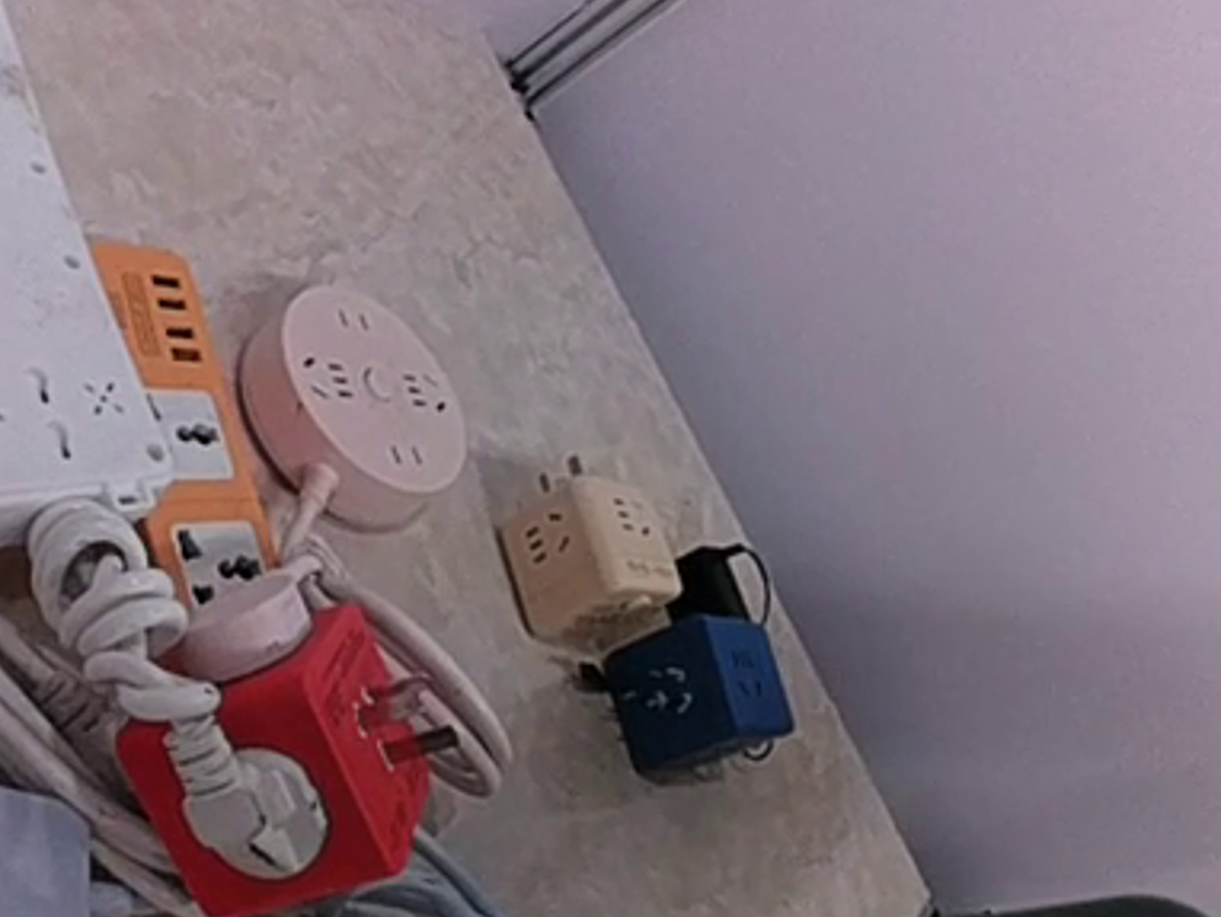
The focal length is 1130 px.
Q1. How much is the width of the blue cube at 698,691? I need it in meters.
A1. 0.079

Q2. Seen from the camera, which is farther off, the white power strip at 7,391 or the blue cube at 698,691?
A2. blue cube

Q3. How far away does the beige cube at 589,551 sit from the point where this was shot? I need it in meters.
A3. 0.485

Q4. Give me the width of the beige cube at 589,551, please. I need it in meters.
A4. 0.073

